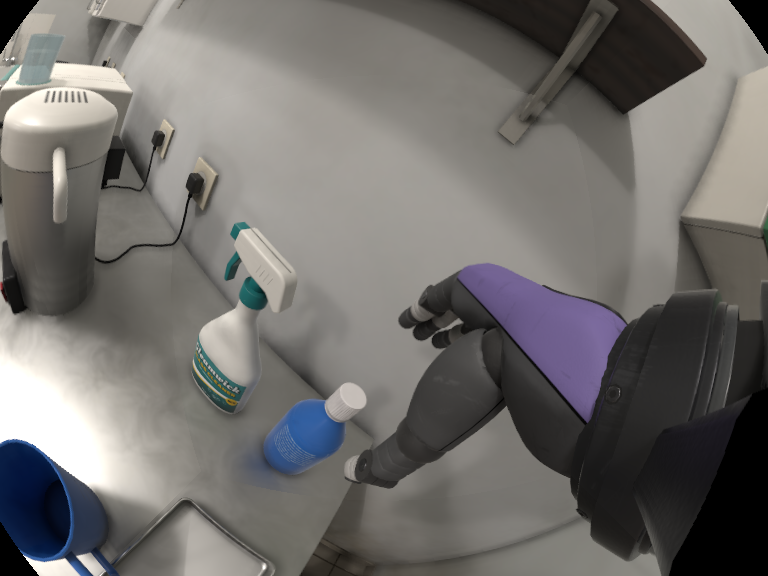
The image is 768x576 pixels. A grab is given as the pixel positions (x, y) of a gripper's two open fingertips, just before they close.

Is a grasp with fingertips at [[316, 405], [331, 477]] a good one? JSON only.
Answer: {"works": false, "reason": "slips"}

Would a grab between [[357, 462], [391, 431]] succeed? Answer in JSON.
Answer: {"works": false, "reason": "misses"}

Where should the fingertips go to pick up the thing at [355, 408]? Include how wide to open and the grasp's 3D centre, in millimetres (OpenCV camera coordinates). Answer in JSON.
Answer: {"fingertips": [[315, 387], [350, 437]], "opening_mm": 67, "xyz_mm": [-55, 134, 267]}

